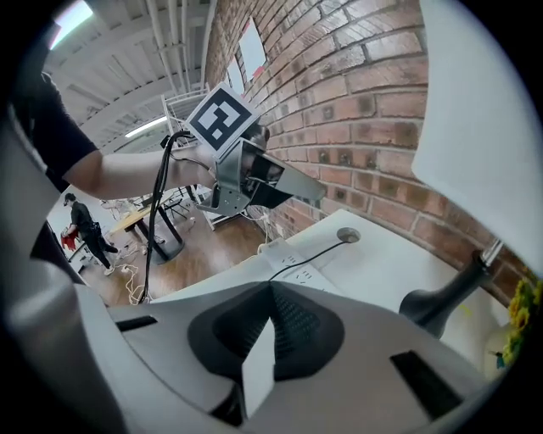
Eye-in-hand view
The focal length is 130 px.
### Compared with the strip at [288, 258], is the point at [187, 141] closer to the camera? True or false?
false

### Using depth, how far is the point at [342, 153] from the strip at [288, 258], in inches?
12.2 inches

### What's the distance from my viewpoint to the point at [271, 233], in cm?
122.5 centimetres

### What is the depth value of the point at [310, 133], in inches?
14.6 inches

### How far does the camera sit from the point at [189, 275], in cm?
116.5 centimetres

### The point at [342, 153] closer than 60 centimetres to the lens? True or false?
true

